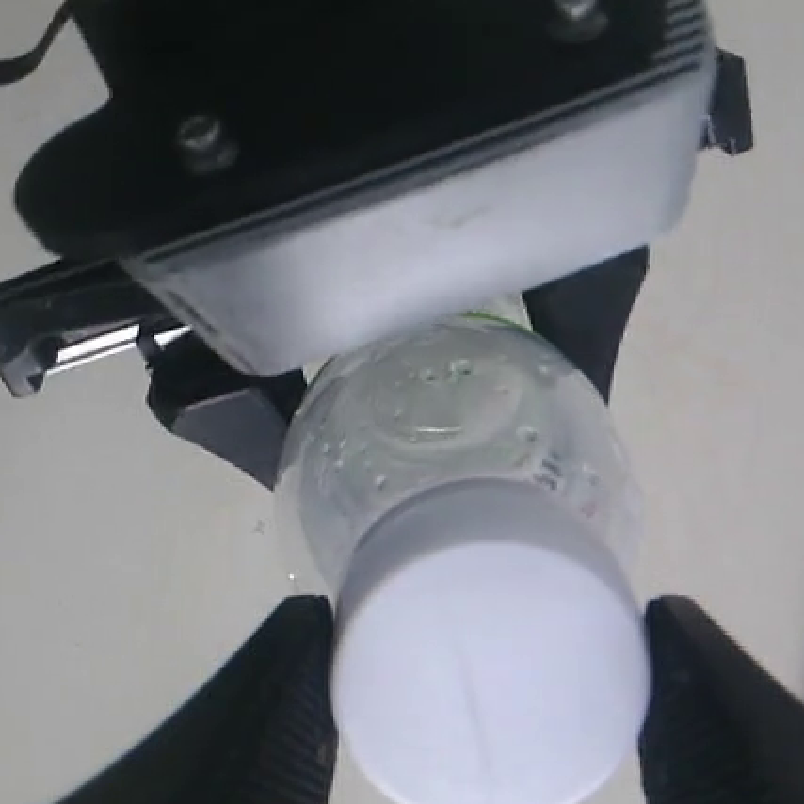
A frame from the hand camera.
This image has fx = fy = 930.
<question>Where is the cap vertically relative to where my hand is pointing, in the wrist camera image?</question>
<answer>0.010 meters up.</answer>
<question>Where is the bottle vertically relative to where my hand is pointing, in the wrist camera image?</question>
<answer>0.021 meters up.</answer>
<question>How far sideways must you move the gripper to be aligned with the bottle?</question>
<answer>0.004 meters left.</answer>
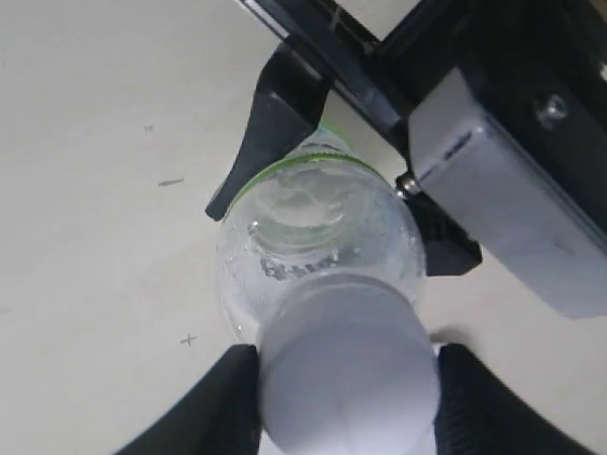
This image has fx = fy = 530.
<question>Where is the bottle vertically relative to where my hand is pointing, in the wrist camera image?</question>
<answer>0.018 meters up.</answer>
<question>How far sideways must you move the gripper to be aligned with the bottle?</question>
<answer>0.007 meters left.</answer>
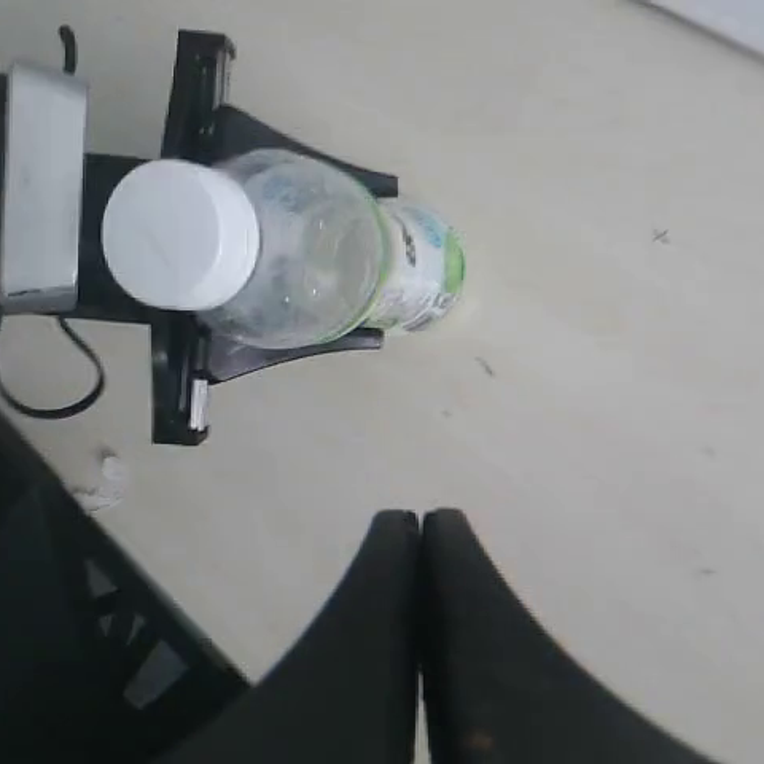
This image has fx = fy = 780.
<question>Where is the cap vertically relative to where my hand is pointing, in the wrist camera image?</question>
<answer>0.030 meters up.</answer>
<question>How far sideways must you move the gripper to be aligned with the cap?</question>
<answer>0.062 meters left.</answer>
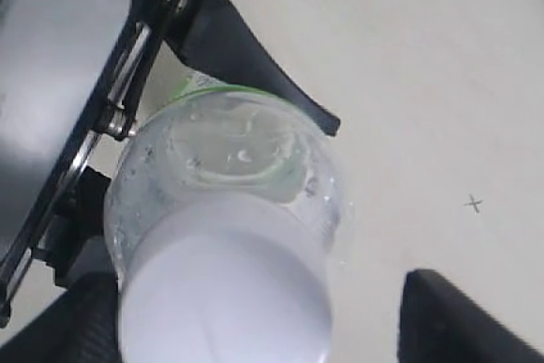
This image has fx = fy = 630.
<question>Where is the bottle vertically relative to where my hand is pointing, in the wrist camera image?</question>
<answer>0.021 meters up.</answer>
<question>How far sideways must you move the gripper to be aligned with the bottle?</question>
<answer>0.007 meters left.</answer>
